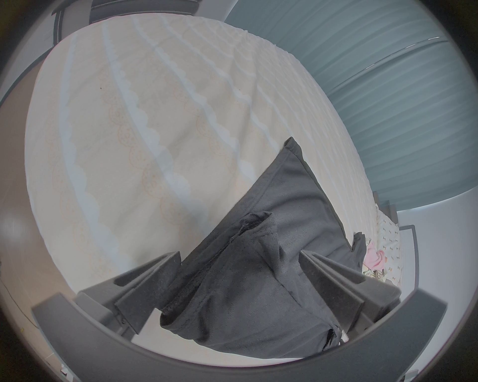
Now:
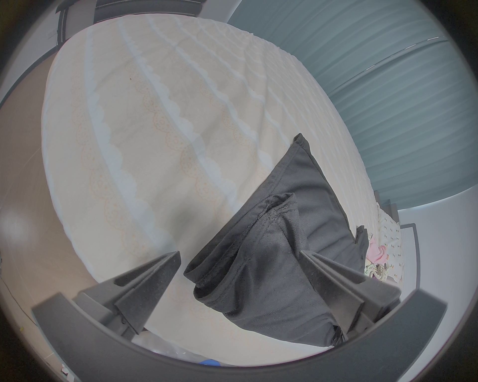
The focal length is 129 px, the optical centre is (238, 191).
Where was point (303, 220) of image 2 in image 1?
[291, 237]
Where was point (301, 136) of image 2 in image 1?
[293, 141]
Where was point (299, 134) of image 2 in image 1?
[290, 138]
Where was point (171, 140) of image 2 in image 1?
[134, 156]
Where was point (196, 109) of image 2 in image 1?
[166, 116]
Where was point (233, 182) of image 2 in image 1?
[205, 201]
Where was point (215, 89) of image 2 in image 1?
[192, 91]
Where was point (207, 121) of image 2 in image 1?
[178, 129]
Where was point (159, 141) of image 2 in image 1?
[122, 158]
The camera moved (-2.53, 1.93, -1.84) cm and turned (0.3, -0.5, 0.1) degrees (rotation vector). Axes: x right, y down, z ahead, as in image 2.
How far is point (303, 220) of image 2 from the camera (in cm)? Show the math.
Same point in image 1: (291, 237)
Lens distortion: too large to triangulate
Depth ≈ 18.4 cm
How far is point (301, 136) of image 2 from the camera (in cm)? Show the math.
Same point in image 1: (293, 141)
Lens distortion: too large to triangulate
Depth ≈ 22.5 cm
